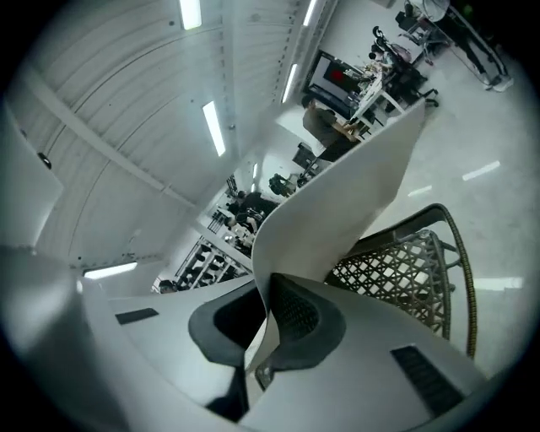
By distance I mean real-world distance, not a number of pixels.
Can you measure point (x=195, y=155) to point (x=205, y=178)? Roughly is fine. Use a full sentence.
The real-world distance between point (x=195, y=155) and point (x=205, y=178) is approximately 1.0 meters.

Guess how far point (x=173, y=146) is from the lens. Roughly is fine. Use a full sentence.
In camera coordinates, point (x=173, y=146) has a depth of 1.7 meters.

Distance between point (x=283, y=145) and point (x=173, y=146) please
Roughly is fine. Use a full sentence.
The real-world distance between point (x=283, y=145) and point (x=173, y=146) is approximately 3.2 meters.

